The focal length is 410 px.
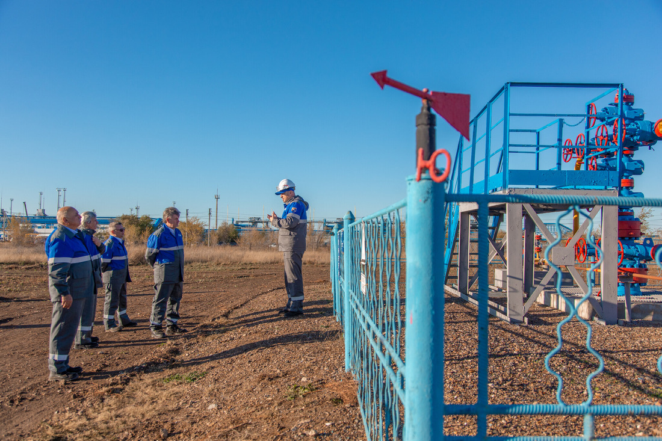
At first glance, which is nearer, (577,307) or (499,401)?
(577,307)

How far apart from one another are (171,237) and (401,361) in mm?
4742

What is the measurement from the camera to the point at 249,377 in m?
4.07

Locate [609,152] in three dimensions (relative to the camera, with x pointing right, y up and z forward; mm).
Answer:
(4530, 1107, 6602)

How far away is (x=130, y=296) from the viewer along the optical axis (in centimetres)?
952

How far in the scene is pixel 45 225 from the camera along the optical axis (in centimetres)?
5578

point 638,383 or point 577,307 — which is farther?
point 638,383

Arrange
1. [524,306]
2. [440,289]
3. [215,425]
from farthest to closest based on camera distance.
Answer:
[524,306] → [215,425] → [440,289]

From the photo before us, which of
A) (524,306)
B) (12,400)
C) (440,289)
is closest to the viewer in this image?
(440,289)

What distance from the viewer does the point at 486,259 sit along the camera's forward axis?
4.75 feet

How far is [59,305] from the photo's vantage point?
4215mm

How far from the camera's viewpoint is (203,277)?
13.8 m

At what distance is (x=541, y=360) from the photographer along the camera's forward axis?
13.4ft

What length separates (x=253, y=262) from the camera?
19.3m

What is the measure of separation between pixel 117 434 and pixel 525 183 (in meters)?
5.99

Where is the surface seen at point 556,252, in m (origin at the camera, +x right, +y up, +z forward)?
(3.08, -0.44, 5.52)

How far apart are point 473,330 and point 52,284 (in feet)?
16.1

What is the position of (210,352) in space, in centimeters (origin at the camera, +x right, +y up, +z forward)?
(-151, -165, 507)

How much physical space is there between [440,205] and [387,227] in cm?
63

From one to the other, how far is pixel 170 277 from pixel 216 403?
2.60 meters

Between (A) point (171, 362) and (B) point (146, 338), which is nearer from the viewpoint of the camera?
(A) point (171, 362)

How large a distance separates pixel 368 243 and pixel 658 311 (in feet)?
19.8

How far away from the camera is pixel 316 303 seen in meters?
7.62
